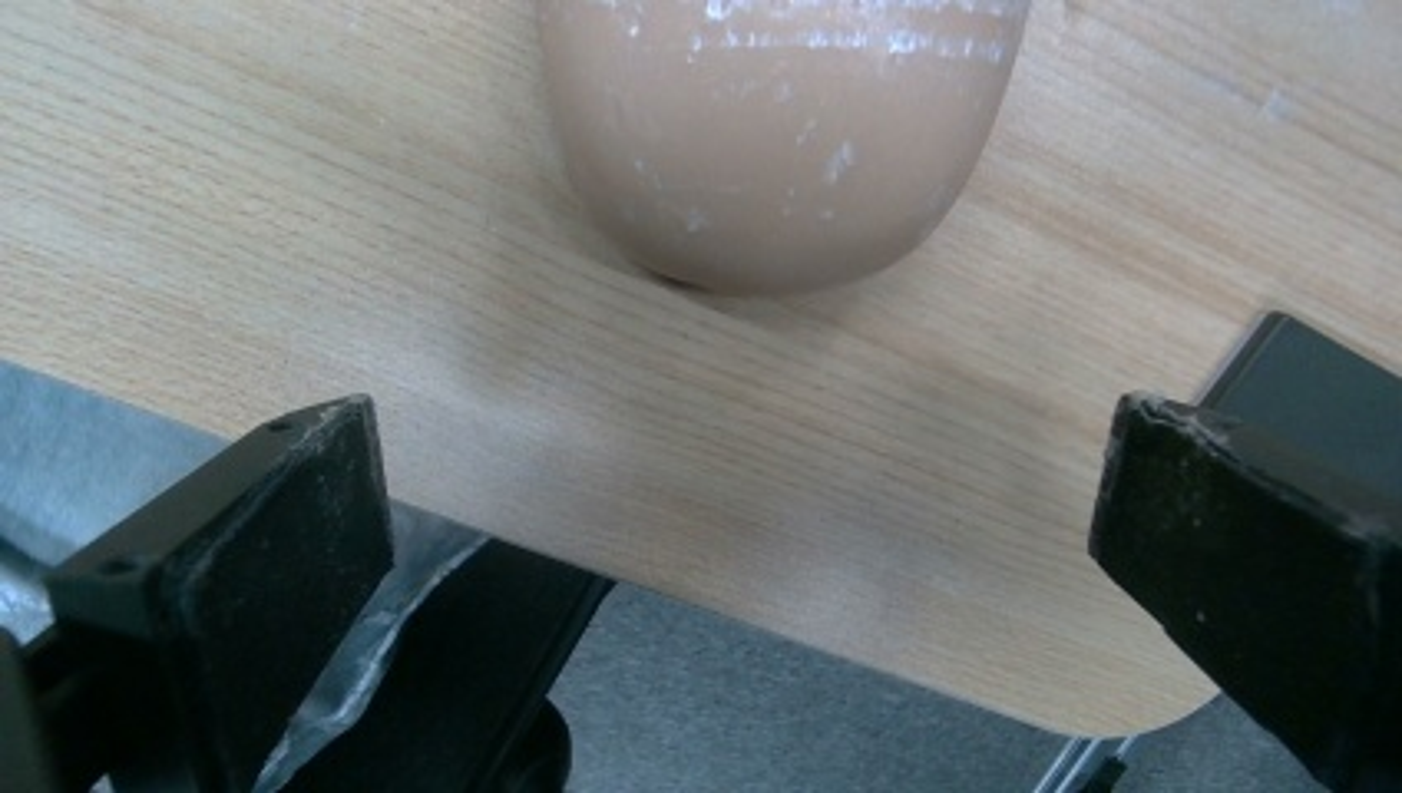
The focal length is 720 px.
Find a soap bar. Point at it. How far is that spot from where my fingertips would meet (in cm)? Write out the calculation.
Where the fingertips would meet: pixel (756, 438), depth ~ 11.2 cm
Soap bar: pixel (775, 123), depth ~ 7.9 cm
Forward = object depth - fingertip depth = 7.9 - 11.2 = -3.3 cm
Right of the fingertips ~ -0.1 cm
Down from the fingertips ~ -3.6 cm
Distance = sqrt(forward**2 + right**2 + down**2) = sqrt((-3.3)**2 + (-0.1)**2 + (-3.6)**2) = 4.9 cm
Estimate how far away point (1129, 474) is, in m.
0.085
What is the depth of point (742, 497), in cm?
12.4
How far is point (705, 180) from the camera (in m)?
0.082
